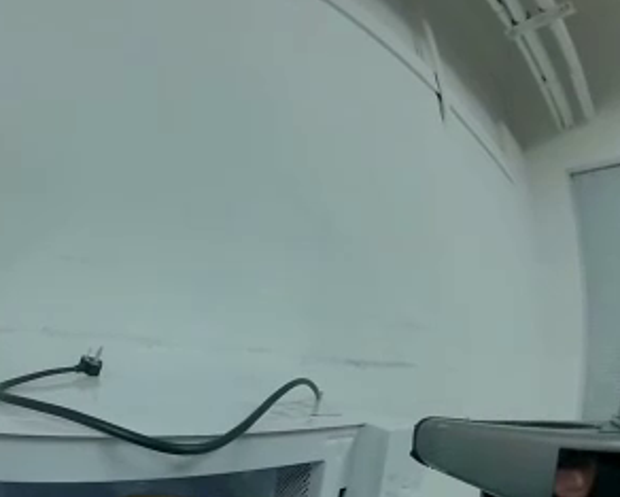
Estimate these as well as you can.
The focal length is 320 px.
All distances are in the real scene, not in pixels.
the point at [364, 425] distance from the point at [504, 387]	58.1 inches.
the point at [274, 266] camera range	25.4 inches.
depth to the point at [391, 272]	35.4 inches.
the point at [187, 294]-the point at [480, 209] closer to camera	The point at [187, 294].
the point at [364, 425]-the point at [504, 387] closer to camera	The point at [364, 425].
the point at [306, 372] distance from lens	24.9 inches.
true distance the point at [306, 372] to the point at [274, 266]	9.0 inches.
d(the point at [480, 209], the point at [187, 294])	54.9 inches.
